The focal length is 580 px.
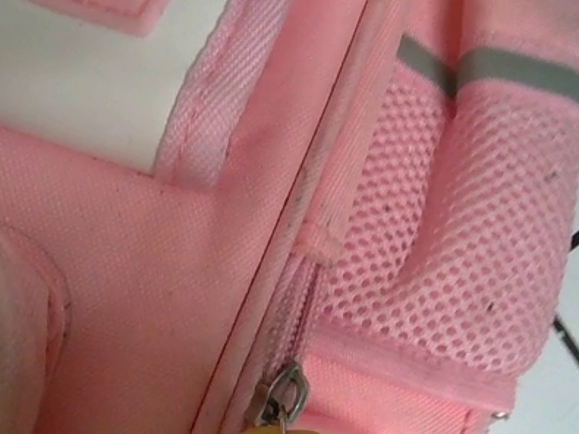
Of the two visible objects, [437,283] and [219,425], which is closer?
[219,425]

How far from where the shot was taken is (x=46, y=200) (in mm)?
115

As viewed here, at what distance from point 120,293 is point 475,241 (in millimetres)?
78

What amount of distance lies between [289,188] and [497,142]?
5.6 cm

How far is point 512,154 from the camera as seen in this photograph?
139 mm

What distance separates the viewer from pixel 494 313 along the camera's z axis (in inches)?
5.05

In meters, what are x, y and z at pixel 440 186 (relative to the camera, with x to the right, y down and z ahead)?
(0.035, -0.007, 0.138)

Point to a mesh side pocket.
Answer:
(449,232)

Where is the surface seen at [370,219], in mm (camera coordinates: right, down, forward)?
(18, 1, 130)

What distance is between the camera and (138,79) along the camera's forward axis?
11.3 cm

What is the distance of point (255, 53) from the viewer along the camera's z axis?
4.64 inches

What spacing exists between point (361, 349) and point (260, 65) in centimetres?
6.3

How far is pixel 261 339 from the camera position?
0.110 m

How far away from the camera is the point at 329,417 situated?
125mm

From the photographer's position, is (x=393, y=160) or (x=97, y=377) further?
(x=393, y=160)

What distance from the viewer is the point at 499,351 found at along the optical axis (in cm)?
12.7

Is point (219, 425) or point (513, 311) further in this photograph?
point (513, 311)

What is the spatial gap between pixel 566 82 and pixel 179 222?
10.3 cm
